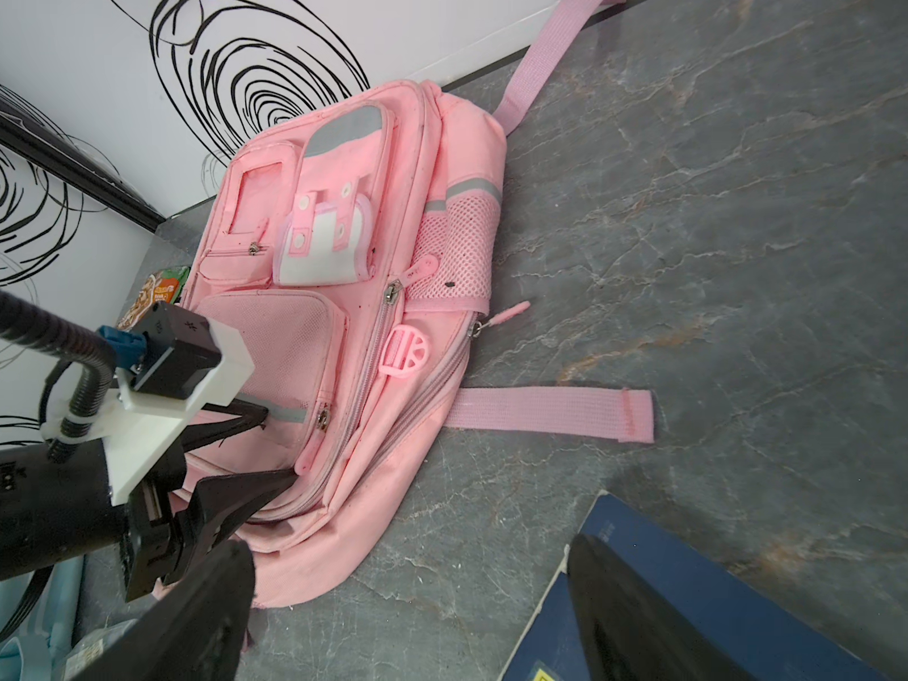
Query: Quick one: left or right to back the gripper off from the pink strap at pixel <596, 412>?
[1] left
[2] right
Result: [1]
Query: If the pink strap at pixel <596, 412> were picked up and set down at the pink buckle at pixel <407, 344>, which way would it have moved across the image: left or right?
[1] right
[2] left
Result: [2]
